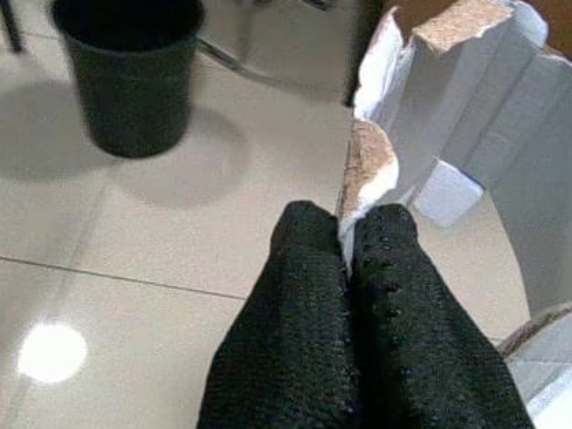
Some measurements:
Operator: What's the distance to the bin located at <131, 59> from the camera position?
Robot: 81.8 centimeters
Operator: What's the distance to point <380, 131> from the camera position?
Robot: 9.2 centimeters
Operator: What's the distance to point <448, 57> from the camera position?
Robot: 12.6 centimeters
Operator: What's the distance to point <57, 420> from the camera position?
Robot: 74.9 centimeters
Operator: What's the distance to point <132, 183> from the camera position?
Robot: 97.6 centimeters
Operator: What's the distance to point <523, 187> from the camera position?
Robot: 15.1 centimeters
